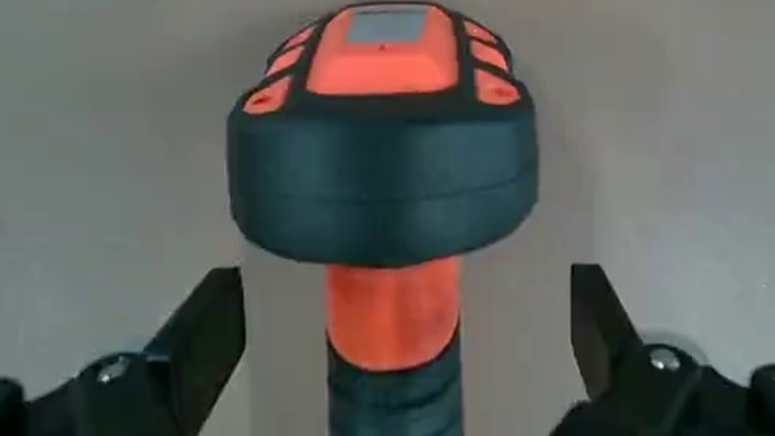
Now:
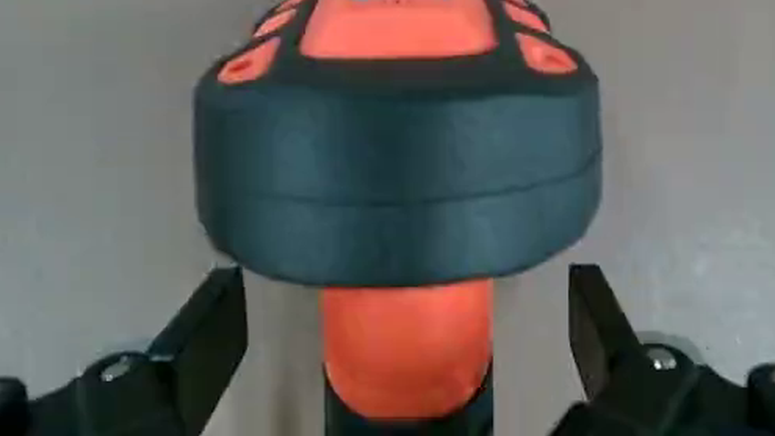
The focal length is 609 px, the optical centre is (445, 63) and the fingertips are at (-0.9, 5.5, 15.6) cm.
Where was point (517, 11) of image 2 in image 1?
[481, 48]
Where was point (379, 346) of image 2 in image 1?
[368, 317]
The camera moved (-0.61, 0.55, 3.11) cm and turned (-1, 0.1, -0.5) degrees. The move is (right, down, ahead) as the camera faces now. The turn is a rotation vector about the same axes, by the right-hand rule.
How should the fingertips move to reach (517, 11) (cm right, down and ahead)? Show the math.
In image 1: (481, 48)
Lens distortion: small
Corrected for the turn = (481, 48) rotated by (1, -0.1, 0.5) degrees = (480, 38)
Disparity in x = 480 - 517 = -37 px
Pixels from centre = 480 - 445 = 35 px
Depth = (focal length * move right - pixels from centre * move ahead) / disparity = (609 * (-0.61) - 35 * 3.11) / (-37) = (-371.49 - 108.85) / (-37) = -480.34 / (-37) = 13.0 cm
Right of the camera = (x - centre x) * depth / focal length = (517 - 445) * 13.0 / 609 = 1.5 cm
Down from the camera = (y - centre y) * depth / focal length = (11 - 63) * 13.0 / 609 = -1.1 cm
Offset = (right, down, depth) - fingertips = (1.5, -1.1, 13.0) - (-0.9, 5.5, 15.6) = (2.4, -6.6, -2.6) cm
Between the fingers? no
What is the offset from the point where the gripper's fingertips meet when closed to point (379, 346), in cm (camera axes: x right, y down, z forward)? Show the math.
In image 1: (368, 317)
Lens distortion: small
Corrected for the turn = (368, 317) rotated by (1, -0.1, 0.5) degrees = (365, 304)
Disparity in y = 304 - 346 = -42 px
Pixels from centre = 304 - 63 = 241 px
Depth = (focal length * move down - pixels from centre * move ahead) / disparity = (609 * 0.55 - 241 * 3.11) / (-42) = (334.95 - 749.51) / (-42) = -414.56 / (-42) = 9.9 cm
Right of the camera = (x - centre x) * depth / focal length = (379 - 445) * 9.9 / 609 = -1.1 cm
Down from the camera = (y - centre y) * depth / focal length = (346 - 63) * 9.9 / 609 = 4.6 cm
Offset = (right, down, depth) - fingertips = (-1.1, 4.6, 9.9) - (-0.9, 5.5, 15.6) = (-0.2, -0.9, -5.7) cm
Between the fingers? no
